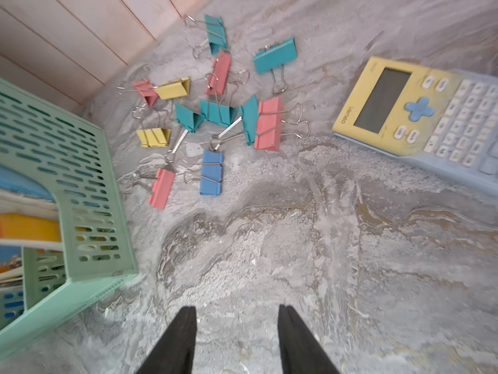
Suppose we store range-from-camera for the loose binder clips at pixel x=217, y=113 and the calculator at pixel x=412, y=108. Which gets the minimum of the two ranges, the loose binder clips at pixel x=217, y=113 or the calculator at pixel x=412, y=108?
1. the loose binder clips
2. the calculator
2.
If the calculator at pixel x=412, y=108 stays put and the loose binder clips at pixel x=217, y=113 is nudged sideways toward it, is the loose binder clips at pixel x=217, y=113 nudged left or right?
1. left
2. right
2.
Approaching the loose binder clips at pixel x=217, y=113 to sweep it over to the calculator at pixel x=412, y=108: come at it from the right or left, in camera terms?
1. right
2. left
2.
If a sensor reports each object's distance from the lens in meters, which reading would be higher, the loose binder clips at pixel x=217, y=113 or the calculator at pixel x=412, y=108?
1. the calculator
2. the loose binder clips
2.
